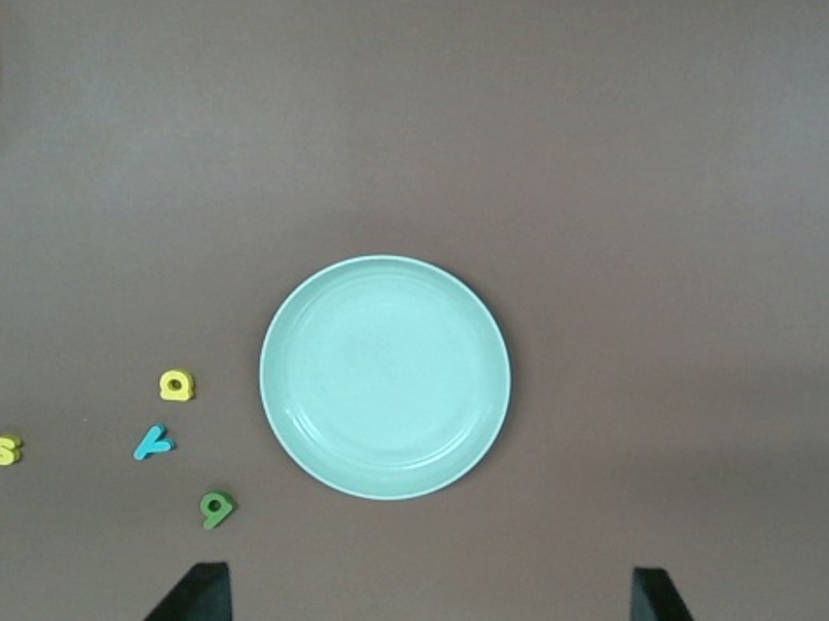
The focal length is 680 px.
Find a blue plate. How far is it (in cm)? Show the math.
Location: (385, 358)
Edges: (260, 378), (510, 378)
Size in pixels = 510 - 260 = 250 px
Actual size ≈ 19.7 cm
Depth = focal length × actual size / size in pixels = 680 × 19.7 / 250 = 53.6 cm
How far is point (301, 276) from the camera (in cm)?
54.8
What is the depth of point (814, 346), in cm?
55.1
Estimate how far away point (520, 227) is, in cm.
53.9
